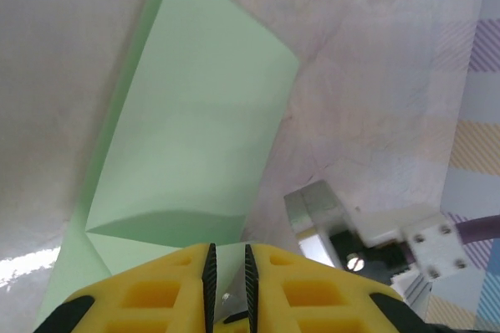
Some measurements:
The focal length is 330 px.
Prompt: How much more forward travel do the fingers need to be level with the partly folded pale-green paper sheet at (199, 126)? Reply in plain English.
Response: Looks like 6.8 cm.

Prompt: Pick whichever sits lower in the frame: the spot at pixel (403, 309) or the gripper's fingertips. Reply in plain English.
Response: The spot at pixel (403, 309) is lower in the frame.

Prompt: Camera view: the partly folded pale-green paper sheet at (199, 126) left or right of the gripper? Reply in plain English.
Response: The partly folded pale-green paper sheet at (199, 126)? left.

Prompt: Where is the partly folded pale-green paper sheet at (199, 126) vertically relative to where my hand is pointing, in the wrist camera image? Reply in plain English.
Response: That's 1.0 cm up, gripper frame.

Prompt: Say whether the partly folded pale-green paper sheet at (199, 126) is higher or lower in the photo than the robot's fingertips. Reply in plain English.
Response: The partly folded pale-green paper sheet at (199, 126) is higher in the photo.

